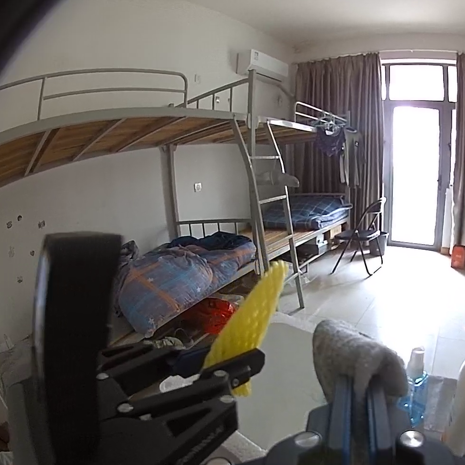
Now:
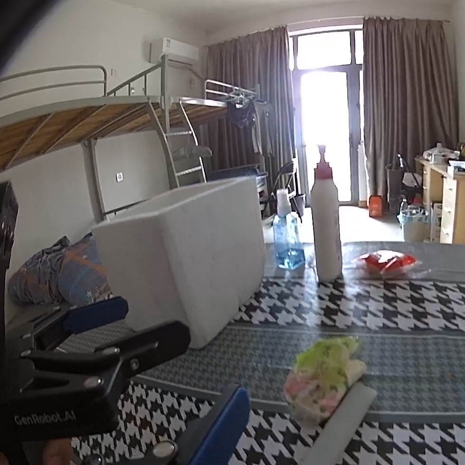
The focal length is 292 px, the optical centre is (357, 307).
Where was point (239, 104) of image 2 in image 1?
[329, 131]
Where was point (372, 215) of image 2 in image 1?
[453, 265]
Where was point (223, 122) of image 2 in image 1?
[311, 146]
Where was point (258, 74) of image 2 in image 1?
[348, 99]
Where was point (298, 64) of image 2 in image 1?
[390, 94]
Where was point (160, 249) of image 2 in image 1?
out of view
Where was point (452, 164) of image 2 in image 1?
out of view
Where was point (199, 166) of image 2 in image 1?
[284, 195]
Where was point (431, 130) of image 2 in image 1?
out of view
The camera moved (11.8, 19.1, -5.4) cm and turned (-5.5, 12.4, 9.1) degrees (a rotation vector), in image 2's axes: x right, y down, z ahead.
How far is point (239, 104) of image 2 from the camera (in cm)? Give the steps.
Same point in image 1: (329, 131)
Lens distortion: too large to triangulate
Depth: about 225.2 cm
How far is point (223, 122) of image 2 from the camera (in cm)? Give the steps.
Same point in image 1: (311, 146)
Lens distortion: too large to triangulate
Depth: about 308.3 cm
